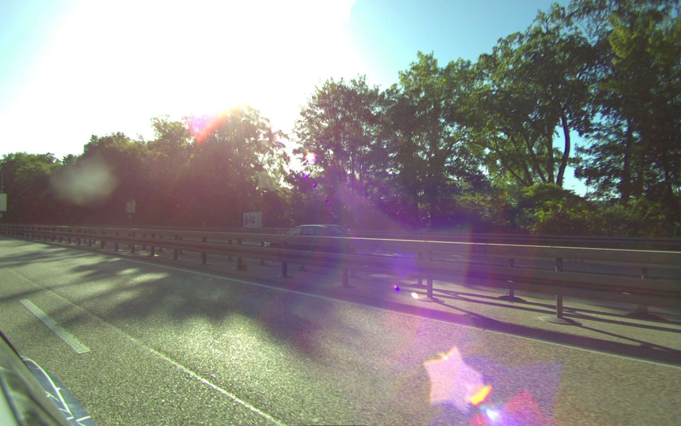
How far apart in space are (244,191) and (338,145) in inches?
554

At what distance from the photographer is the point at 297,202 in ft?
118

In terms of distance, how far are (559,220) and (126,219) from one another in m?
57.9

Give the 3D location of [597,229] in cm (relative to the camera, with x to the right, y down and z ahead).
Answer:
(1342, 88, 1808)

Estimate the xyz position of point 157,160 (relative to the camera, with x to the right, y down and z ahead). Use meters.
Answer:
(-26.99, -7.48, 53.70)

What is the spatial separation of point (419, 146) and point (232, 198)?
22626 millimetres

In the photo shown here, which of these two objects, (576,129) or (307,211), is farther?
(307,211)

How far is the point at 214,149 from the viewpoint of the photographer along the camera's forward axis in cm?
3376

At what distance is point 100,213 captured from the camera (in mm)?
61834

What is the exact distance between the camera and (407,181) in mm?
22246

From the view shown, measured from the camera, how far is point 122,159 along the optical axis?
5164 cm

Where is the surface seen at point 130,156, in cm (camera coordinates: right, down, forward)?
(-2881, -756, 4985)

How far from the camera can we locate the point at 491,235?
61.5 ft

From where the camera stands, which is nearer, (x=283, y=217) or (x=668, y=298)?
(x=668, y=298)

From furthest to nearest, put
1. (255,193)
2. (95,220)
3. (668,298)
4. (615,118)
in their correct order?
(95,220) → (255,193) → (615,118) → (668,298)

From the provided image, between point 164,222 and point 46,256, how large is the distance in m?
37.4

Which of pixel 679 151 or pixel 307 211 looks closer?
pixel 679 151

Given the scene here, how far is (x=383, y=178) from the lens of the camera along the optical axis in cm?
2945

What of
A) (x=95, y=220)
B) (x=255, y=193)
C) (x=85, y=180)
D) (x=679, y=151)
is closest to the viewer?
(x=679, y=151)

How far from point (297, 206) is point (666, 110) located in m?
26.8

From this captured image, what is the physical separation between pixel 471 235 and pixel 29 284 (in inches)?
724

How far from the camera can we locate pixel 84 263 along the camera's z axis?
12283mm

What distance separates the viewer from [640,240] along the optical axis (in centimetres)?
1487
